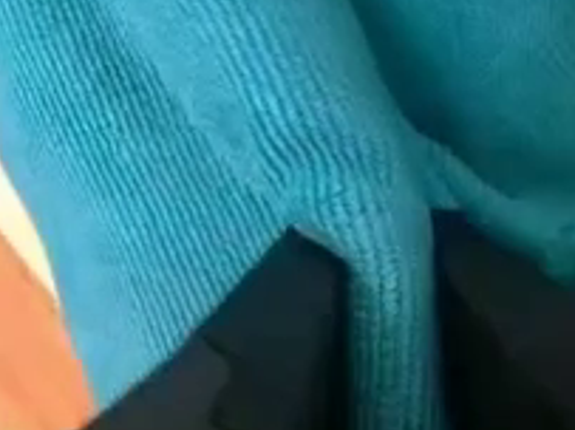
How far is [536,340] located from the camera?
0.07 metres

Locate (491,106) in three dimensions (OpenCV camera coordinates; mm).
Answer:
(26, -14, 116)

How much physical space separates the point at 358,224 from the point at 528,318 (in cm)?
2.0

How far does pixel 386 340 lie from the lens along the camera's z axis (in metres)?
0.09

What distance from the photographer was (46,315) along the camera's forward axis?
18.3cm

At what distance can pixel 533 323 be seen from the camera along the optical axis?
0.252 feet

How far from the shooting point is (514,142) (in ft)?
0.38

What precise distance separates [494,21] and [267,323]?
57 millimetres

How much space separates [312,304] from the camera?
0.08 m

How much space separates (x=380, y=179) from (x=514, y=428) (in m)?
0.03

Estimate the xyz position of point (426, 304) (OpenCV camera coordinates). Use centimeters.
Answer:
(1.3, 0.8, 8.9)

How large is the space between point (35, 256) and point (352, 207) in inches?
4.14

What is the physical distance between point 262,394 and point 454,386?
3.2cm

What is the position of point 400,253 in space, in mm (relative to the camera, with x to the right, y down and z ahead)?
(11, 4, 90)

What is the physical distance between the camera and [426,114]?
120 millimetres

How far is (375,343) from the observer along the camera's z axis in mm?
86

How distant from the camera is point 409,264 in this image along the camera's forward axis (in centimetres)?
9.0
